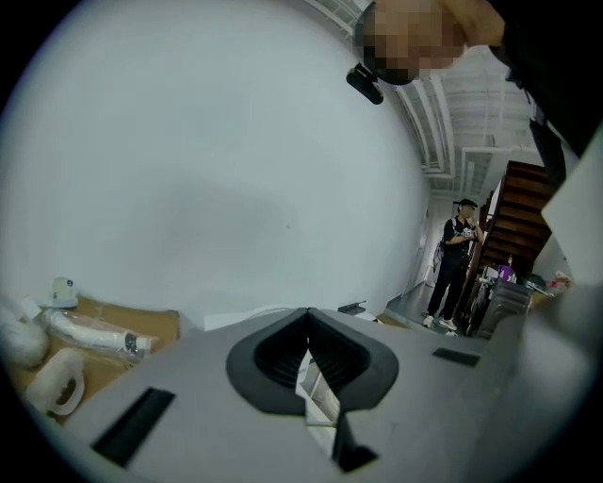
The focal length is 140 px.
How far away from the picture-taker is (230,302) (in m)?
0.507

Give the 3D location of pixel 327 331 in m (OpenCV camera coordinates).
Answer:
(0.016, 0.059, 0.081)

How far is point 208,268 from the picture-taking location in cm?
44.0

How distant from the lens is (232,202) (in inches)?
17.63

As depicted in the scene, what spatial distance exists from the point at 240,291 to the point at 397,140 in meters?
1.776

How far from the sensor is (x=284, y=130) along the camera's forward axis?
49.0 cm

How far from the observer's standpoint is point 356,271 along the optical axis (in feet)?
3.317

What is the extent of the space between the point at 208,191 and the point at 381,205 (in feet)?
3.764

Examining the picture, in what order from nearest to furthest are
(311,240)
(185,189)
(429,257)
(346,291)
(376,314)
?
1. (185,189)
2. (311,240)
3. (346,291)
4. (376,314)
5. (429,257)

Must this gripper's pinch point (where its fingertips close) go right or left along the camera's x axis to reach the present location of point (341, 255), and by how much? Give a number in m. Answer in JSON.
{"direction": "right", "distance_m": 0.230}

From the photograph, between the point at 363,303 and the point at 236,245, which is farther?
the point at 363,303

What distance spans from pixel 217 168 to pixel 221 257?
11.87 inches

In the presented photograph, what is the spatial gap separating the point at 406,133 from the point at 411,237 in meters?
1.418

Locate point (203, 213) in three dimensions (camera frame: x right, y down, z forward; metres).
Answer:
(-0.321, -0.085, 0.399)

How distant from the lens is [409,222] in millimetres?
1624

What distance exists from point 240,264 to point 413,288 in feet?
13.569

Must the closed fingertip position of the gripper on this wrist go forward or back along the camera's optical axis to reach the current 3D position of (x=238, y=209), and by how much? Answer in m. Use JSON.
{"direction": "forward", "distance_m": 0.357}

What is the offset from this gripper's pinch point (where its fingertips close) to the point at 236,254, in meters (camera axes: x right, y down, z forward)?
(-0.253, -0.001, 0.380)

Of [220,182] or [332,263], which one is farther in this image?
[332,263]

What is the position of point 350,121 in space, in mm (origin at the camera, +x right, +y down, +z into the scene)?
(282, -714, 685)

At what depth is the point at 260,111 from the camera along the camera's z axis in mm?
417

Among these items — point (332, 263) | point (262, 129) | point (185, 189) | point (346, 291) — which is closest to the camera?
point (185, 189)

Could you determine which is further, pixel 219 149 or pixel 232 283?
pixel 232 283

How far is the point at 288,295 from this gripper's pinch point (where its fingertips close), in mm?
615

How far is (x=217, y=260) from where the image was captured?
1.487 feet

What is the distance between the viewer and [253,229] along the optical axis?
514 mm

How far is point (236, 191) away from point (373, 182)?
91.7cm
